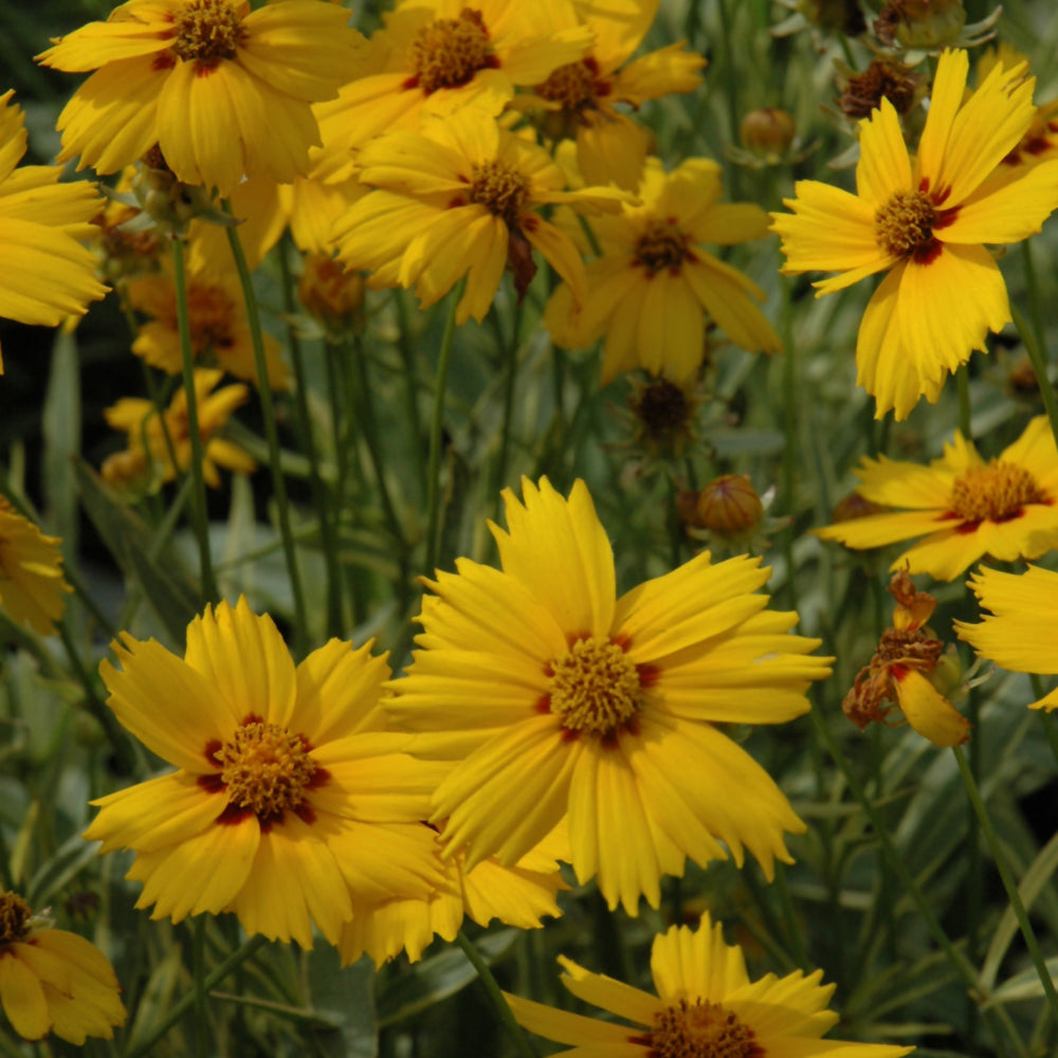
Find the depth of the surface at column 144, row 5. Give it in centimeters. Tell me briefly. Answer: The surface at column 144, row 5 appears at a camera distance of 30.3 centimeters.
Find the depth of the yellow daisy-like bloom at column 602, row 704. Give it in centimeters. Tell me briefly. Answer: The yellow daisy-like bloom at column 602, row 704 appears at a camera distance of 26.3 centimeters.
Find the depth of the green leaf at column 438, row 979. Give it in centimeters. Tell me briefly. Answer: The green leaf at column 438, row 979 appears at a camera distance of 33.9 centimeters.
Find the depth of the flower center disc at column 594, row 687. Give it in centimeters. Tell me briefly. Answer: The flower center disc at column 594, row 687 appears at a camera distance of 26.3 centimeters.
